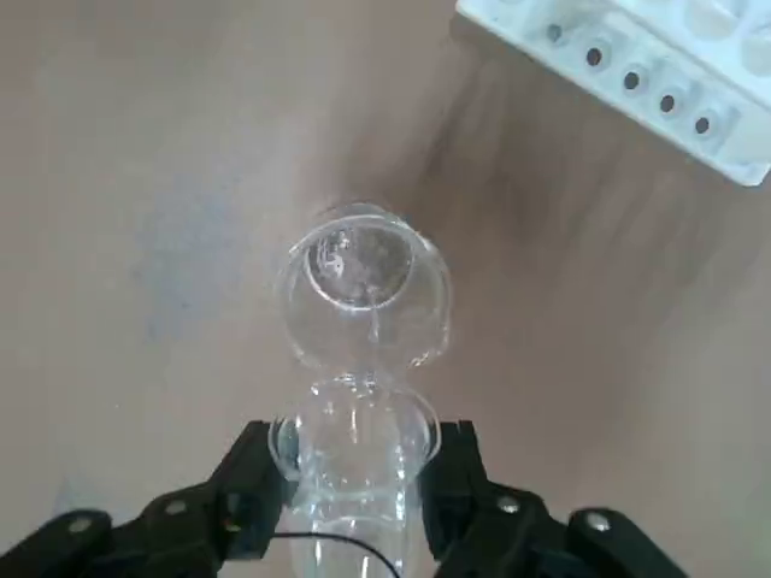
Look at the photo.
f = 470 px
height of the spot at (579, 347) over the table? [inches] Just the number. 0.0
